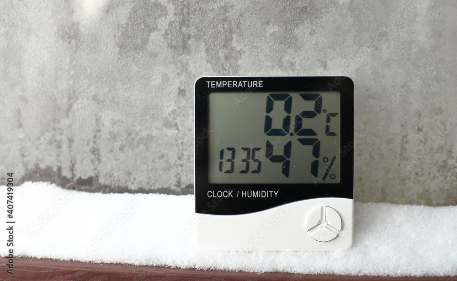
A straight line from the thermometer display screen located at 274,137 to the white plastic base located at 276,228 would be 56 millimeters long.
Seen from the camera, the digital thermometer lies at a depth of 205 millimeters.
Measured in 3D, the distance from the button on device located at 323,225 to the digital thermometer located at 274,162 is 48 millimeters.
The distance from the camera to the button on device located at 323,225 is 198 millimeters.
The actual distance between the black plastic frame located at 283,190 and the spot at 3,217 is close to 204 millimeters.
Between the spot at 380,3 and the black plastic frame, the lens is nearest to the black plastic frame.
